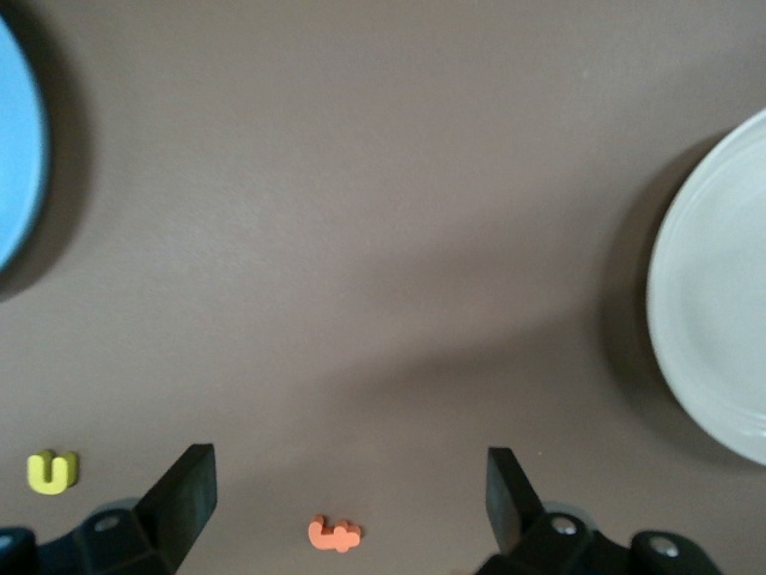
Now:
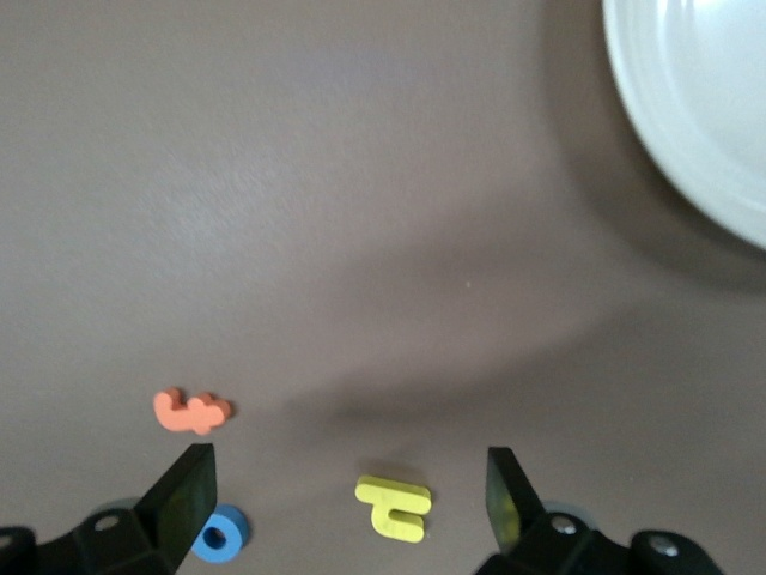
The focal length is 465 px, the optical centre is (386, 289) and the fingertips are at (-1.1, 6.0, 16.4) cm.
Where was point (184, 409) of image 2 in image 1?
[330, 533]
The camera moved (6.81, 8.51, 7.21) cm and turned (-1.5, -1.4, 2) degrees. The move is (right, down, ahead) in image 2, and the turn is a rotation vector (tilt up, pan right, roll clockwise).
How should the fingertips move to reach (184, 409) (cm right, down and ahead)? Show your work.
Same point in image 1: (330, 533)
Lens distortion: small
Corrected for the turn = (330, 533) rotated by (1.5, 1.4, -2) degrees = (350, 519)
Parallax in x = 350 - 184 = 166 px
Pixels from centre = 350 - 386 = -36 px
Depth = (focal length × move right - pixels from centre × move ahead) / parallax = (465 × 6.81 - (-36) × 7.21) / 166 = (3166.65 - (-259.56)) / 166 = 3426.21 / 166 = 20.6 cm
Right of the camera = (x - centre x) × depth / focal length = (184 - 386) × 20.6 / 465 = -8.9 cm
Down from the camera = (y - centre y) × depth / focal length = (409 - 289) × 20.6 / 465 = 5.3 cm
From the fingertips = (right, down, depth) - fingertips = (-8.9, 5.3, 20.6) - (-1.1, 6.0, 16.4) = (-7.8, -0.7, 4.2) cm
Between the fingers? no
